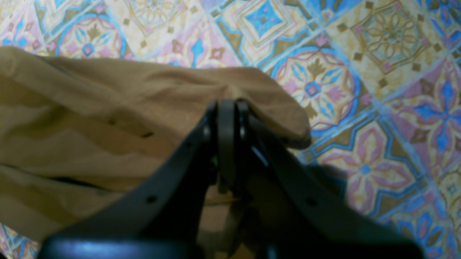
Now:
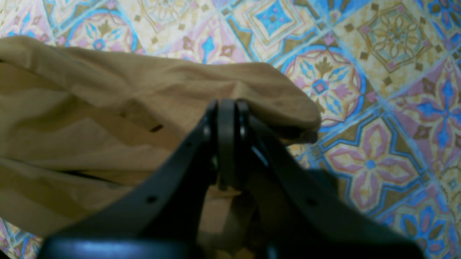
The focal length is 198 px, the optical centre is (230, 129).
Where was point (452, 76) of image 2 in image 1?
[452, 76]
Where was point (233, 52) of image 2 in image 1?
[223, 55]
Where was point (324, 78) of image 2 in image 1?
[316, 80]
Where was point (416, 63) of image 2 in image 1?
[413, 63]
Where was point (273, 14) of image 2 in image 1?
[263, 15]
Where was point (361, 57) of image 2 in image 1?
[355, 57]
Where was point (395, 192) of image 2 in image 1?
[391, 198]
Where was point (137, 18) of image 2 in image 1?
[125, 22]
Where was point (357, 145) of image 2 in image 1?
[351, 149]
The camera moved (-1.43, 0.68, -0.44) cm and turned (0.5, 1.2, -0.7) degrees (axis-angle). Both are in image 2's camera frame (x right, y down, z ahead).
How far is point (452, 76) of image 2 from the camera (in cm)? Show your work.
Same point in image 1: (452, 76)
Lens distortion: too large to triangulate
Depth ≈ 19.4 cm
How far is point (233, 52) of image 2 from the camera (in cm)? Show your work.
Same point in image 1: (223, 55)
Lens distortion: small
With the camera's turn undone = (223, 55) rotated by (-0.5, -1.2, 0.7) degrees = (220, 57)
Parallax in x = 220 − 233 = -13 px
Pixels from centre = 220 − 230 = -10 px
Depth = (focal length × move right − pixels from centre × move ahead) ÷ parallax = (198 × (-1.43) − (-10) × (-0.44)) ÷ (-13) = (-283.14 − 4.4) ÷ (-13) = -287.54 ÷ (-13) = 22.1 cm
